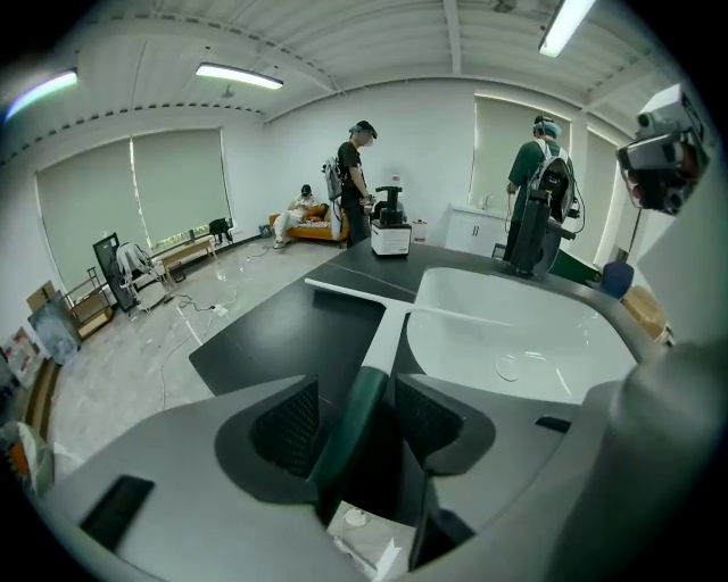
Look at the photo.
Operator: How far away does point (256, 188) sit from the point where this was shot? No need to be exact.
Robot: 352 cm
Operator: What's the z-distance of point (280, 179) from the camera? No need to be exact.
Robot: 357 cm
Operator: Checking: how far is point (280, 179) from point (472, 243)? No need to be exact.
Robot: 440 cm
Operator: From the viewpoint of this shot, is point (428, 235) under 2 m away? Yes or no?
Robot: no
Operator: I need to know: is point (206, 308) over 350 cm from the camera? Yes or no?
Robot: no
